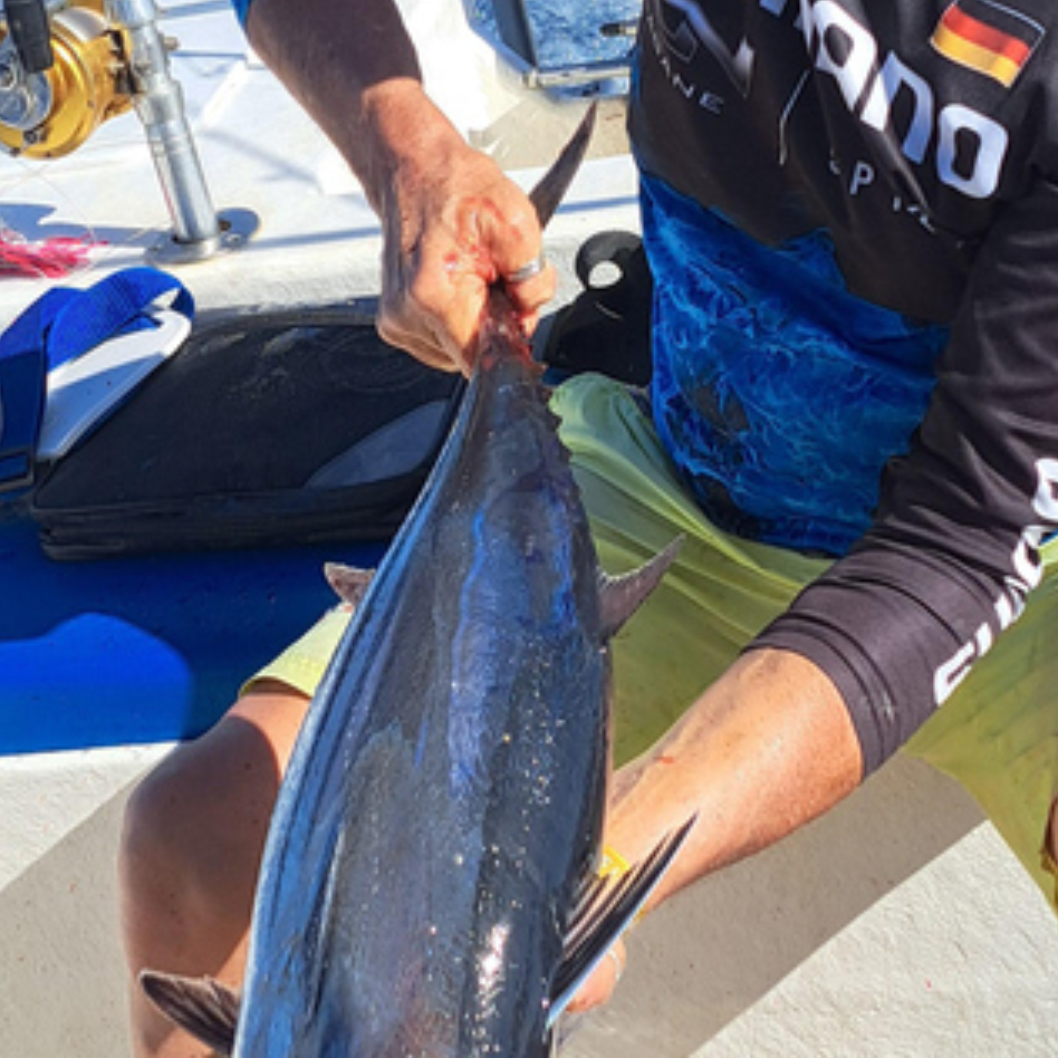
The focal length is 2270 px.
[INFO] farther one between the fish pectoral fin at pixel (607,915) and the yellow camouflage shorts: the yellow camouflage shorts
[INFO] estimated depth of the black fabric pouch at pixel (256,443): 151.3 centimeters
